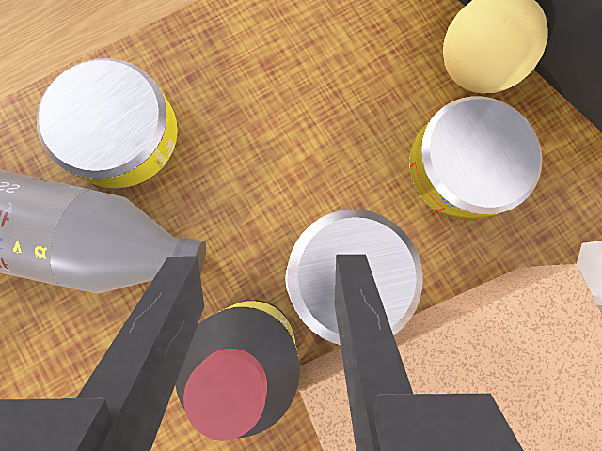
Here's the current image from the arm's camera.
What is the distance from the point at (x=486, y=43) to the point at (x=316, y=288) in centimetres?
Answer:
21.1
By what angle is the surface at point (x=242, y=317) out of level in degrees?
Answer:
58
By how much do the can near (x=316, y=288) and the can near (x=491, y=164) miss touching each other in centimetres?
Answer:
6.9
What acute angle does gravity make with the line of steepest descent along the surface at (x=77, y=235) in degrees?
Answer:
88
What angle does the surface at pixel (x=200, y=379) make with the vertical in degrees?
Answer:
90
